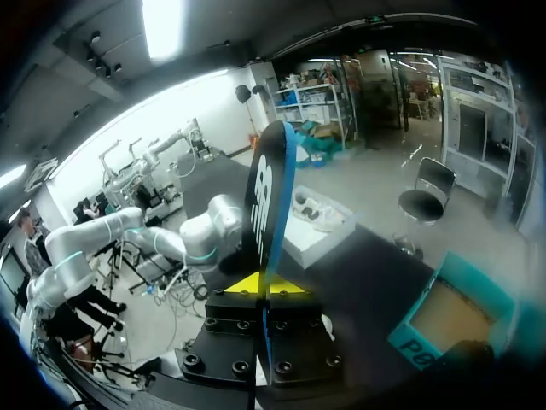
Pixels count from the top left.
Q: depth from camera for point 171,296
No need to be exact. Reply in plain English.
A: I'd estimate 157 cm.
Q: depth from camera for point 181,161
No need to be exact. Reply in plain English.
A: I'd estimate 356 cm.
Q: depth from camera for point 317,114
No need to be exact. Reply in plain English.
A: I'd estimate 323 cm.
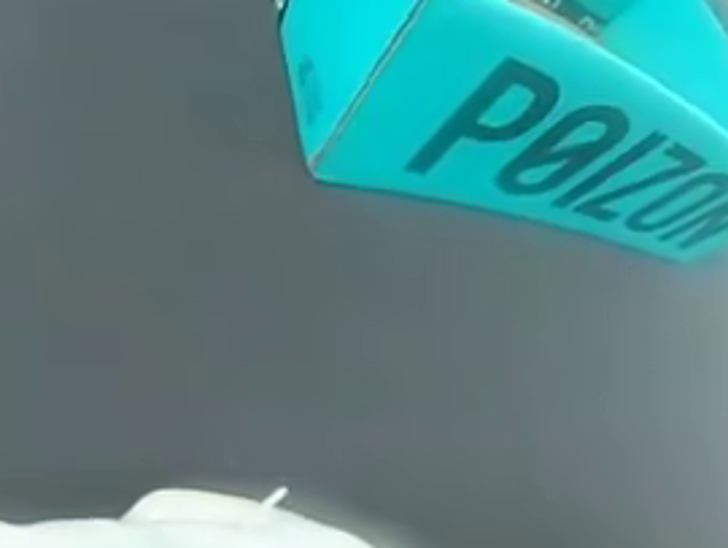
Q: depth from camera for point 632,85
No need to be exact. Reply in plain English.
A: I'd estimate 26 cm.
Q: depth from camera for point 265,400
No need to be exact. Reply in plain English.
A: I'd estimate 27 cm.
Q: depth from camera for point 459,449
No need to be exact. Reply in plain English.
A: I'd estimate 31 cm.
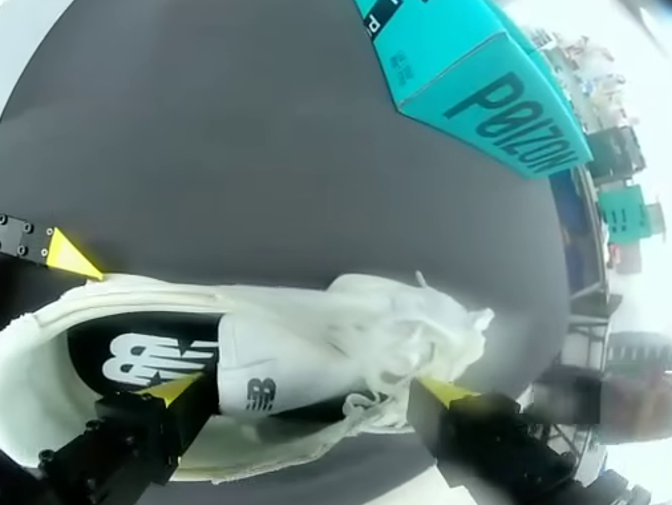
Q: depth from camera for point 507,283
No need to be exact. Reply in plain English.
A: I'd estimate 34 cm.
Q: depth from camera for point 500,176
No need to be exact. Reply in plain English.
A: I'd estimate 38 cm.
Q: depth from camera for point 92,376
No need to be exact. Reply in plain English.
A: I'd estimate 9 cm.
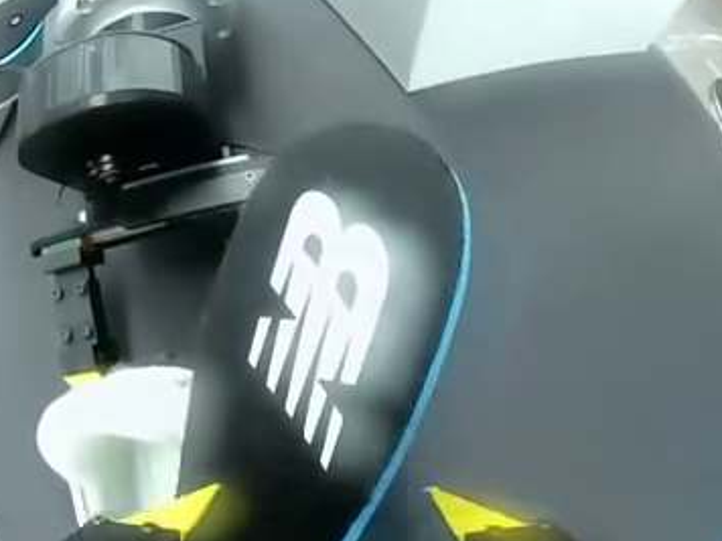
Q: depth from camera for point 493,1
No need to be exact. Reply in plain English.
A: I'd estimate 21 cm.
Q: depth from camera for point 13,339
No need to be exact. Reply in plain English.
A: I'd estimate 20 cm.
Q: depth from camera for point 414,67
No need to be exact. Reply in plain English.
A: I'd estimate 25 cm.
